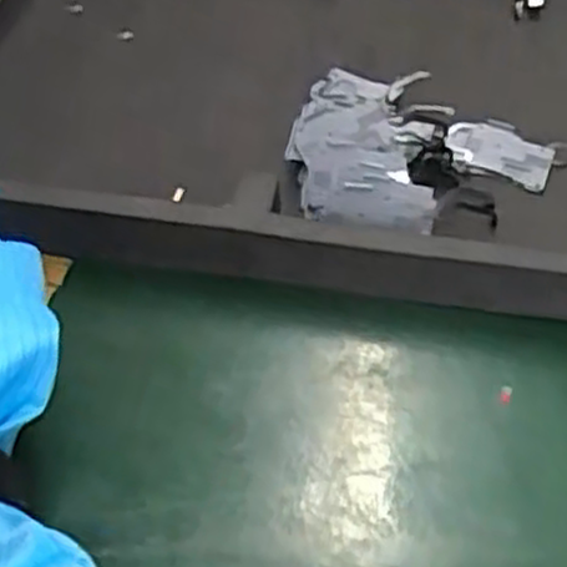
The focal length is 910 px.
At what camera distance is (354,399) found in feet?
1.423

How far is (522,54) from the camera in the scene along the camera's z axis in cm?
56.3

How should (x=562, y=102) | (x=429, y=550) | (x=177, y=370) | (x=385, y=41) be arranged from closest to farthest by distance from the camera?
1. (x=429, y=550)
2. (x=177, y=370)
3. (x=562, y=102)
4. (x=385, y=41)

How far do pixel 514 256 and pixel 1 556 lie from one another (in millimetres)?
261

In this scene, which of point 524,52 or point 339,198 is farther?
point 524,52

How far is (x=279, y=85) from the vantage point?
0.552 m

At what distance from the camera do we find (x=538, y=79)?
0.545 metres

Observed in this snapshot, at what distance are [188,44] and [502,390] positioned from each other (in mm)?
300

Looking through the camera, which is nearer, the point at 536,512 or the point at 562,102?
the point at 536,512

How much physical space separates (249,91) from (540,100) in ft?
0.571

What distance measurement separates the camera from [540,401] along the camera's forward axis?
42.9 centimetres

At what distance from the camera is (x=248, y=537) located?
397mm

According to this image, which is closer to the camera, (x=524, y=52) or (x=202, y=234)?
(x=202, y=234)

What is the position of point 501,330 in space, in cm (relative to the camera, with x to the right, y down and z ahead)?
(11.0, 2.4, 45.8)

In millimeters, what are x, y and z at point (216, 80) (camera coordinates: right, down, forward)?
(-42, -126, 561)

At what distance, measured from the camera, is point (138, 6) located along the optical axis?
617 millimetres

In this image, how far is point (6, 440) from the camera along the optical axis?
0.348m

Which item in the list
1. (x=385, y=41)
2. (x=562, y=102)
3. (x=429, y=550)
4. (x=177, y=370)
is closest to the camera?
(x=429, y=550)

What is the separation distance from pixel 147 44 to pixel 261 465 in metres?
0.301

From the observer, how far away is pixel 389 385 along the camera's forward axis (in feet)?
1.433

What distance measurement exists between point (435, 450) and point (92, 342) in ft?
0.570

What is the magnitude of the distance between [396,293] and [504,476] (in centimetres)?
10.5

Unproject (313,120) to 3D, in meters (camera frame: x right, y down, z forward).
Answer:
(0.016, -0.089, 0.492)
